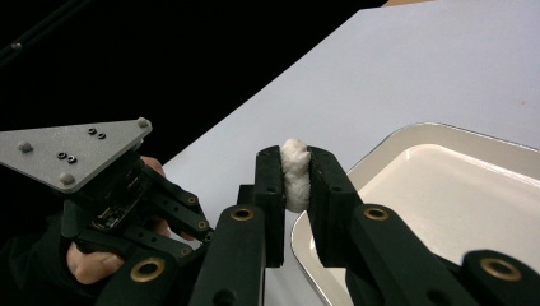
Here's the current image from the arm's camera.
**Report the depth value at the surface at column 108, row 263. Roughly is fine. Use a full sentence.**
The distance from the camera to the surface at column 108, row 263 is 19 centimetres.

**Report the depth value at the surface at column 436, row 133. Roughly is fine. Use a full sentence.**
The distance from the camera to the surface at column 436, row 133 is 21 centimetres.

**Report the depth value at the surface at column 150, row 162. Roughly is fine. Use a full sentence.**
The distance from the camera to the surface at column 150, row 162 is 23 centimetres.

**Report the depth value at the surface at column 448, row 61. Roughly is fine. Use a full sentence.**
The distance from the camera to the surface at column 448, row 61 is 29 centimetres.

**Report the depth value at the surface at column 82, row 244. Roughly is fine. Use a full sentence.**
The distance from the camera to the surface at column 82, row 244 is 18 centimetres.

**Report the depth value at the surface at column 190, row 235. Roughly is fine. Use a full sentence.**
The distance from the camera to the surface at column 190, row 235 is 20 centimetres.

